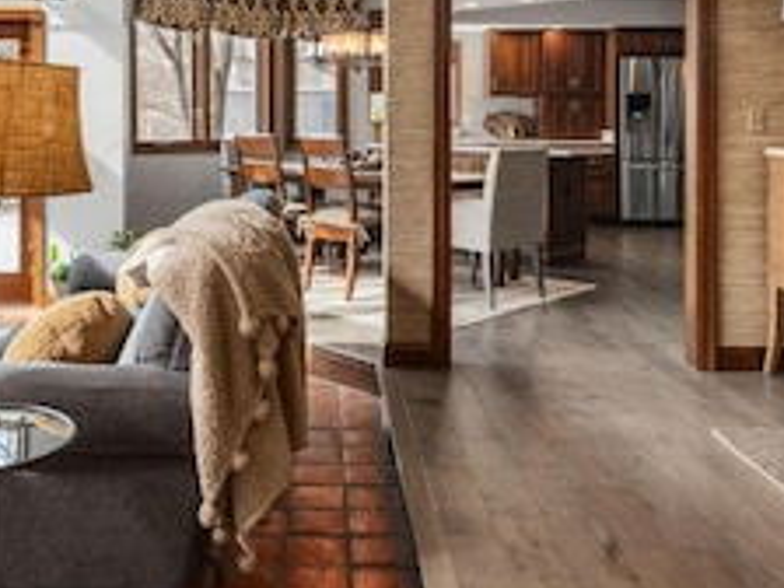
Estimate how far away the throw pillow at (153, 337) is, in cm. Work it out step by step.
Edges: (153, 294), (154, 368)
True span: about 17.9 cm
Span in pixels = sqrt((154 - 153)^2 + (368 - 294)^2) = 74 px
Focal length: about 980 px
Distance from the camera = focal length * true span / span in pixels = 980 * 17.9 / 74 = 237.1 cm
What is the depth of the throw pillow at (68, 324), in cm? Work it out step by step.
Edges: (17, 328), (130, 328)
True span: about 29.6 cm
Span in pixels = 130 - 17 = 113 px
Distance from the camera = focal length * true span / span in pixels = 980 * 29.6 / 113 = 256.7 cm
